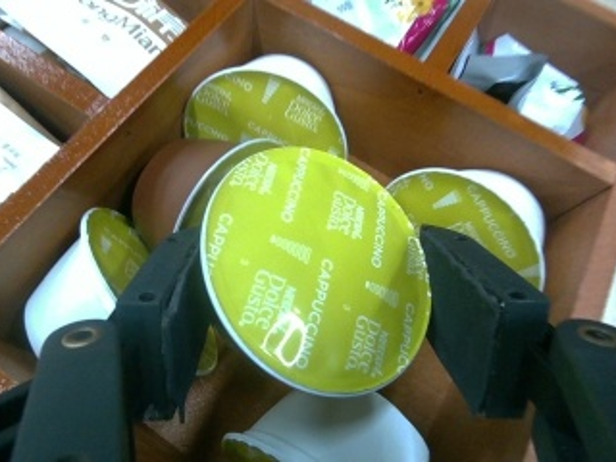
Operator: In terms of distance from the camera, does the surface at (x=476, y=428) exceed the surface at (x=611, y=101)?
Robot: No.
Operator: Say the depth of the surface at (x=459, y=72). I need it in centimetres. Answer in a sentence.
Robot: The picture puts the surface at (x=459, y=72) at a depth of 13.1 centimeters.
Operator: Okay, the surface at (x=16, y=268) versus the surface at (x=216, y=428): which one's closer to the camera? Answer in a sentence.
Robot: In the depth comparison of the surface at (x=16, y=268) and the surface at (x=216, y=428), the closer one is the surface at (x=16, y=268).
Operator: From the camera, how far is the surface at (x=247, y=106) in centimetres? Answer in a sentence.
Robot: The depth of the surface at (x=247, y=106) is 12.3 centimeters.
